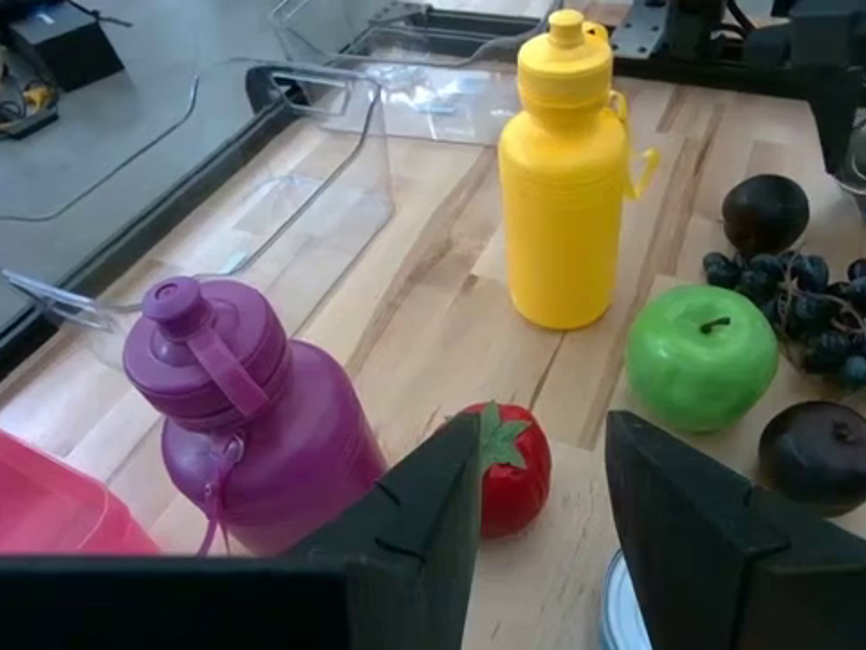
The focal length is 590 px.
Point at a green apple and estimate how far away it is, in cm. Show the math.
Location: (702, 342)
Edge pixels: (648, 407), (751, 304)
Size in the image = sqrt((751 - 648)^2 + (407 - 304)^2) = 146 px
Actual size ≈ 7.7 cm
Depth = focal length * actual size / size in the image = 590 * 7.7 / 146 = 31.1 cm
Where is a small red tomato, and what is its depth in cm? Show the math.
Location: (515, 445)
Edge pixels: (504, 406), (520, 529)
Size in the image = sqrt((520 - 504)^2 + (529 - 406)^2) = 124 px
Actual size ≈ 6.1 cm
Depth = focal length * actual size / size in the image = 590 * 6.1 / 124 = 29.0 cm
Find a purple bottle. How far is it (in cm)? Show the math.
Location: (275, 461)
Edge pixels: (163, 442), (340, 365)
Size in the image = sqrt((340 - 163)^2 + (442 - 365)^2) = 193 px
Actual size ≈ 6.7 cm
Depth = focal length * actual size / size in the image = 590 * 6.7 / 193 = 20.5 cm
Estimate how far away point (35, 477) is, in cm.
35.7
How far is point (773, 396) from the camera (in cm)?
35.8
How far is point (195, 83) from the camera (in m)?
2.580
